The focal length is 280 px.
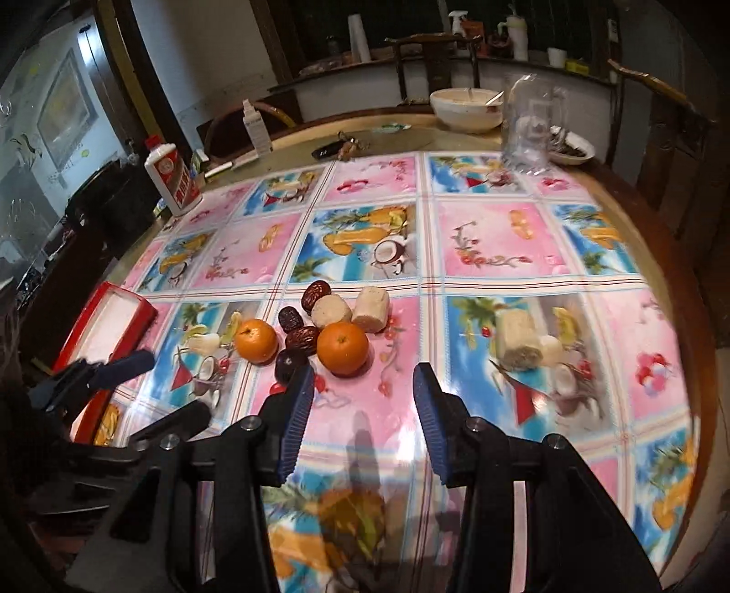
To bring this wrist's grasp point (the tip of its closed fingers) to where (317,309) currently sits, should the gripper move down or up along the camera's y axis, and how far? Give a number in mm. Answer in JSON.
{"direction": "up", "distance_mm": 29}

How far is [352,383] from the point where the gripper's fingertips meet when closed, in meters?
0.07

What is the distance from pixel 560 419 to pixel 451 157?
39.4 centimetres

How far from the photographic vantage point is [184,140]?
1317mm

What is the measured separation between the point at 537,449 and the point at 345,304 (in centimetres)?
17.0

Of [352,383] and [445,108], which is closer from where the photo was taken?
[352,383]

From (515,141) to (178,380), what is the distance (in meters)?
0.52

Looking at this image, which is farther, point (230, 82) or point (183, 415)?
point (230, 82)

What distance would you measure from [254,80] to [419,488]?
1836 millimetres

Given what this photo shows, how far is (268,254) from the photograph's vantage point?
1.023ft

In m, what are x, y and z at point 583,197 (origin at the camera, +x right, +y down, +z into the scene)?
(0.304, -0.141, 0.276)

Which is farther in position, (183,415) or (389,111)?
(389,111)

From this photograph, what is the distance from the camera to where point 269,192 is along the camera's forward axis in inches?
16.74

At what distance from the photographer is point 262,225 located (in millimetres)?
359

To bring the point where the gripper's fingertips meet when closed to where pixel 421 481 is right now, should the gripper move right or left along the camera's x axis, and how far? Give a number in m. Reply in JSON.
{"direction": "right", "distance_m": 0.035}

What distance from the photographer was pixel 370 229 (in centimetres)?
30.3

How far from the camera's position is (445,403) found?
0.09 metres

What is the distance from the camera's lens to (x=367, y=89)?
3.705 feet

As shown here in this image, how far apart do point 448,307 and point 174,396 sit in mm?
264

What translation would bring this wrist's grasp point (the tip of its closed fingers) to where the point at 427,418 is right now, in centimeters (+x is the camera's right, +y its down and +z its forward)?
(2.2, 0.6, -3.7)

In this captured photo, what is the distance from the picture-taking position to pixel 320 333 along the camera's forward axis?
0.20 metres

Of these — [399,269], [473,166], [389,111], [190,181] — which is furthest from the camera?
[389,111]

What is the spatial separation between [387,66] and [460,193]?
3.997 feet

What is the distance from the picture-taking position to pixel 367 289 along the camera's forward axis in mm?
216

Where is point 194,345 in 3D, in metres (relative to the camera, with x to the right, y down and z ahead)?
(-0.172, 0.046, 0.250)

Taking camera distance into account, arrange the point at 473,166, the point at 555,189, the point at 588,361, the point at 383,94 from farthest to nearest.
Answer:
the point at 383,94
the point at 473,166
the point at 555,189
the point at 588,361

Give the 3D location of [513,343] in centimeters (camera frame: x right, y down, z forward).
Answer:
(9.8, 2.8, 16.2)
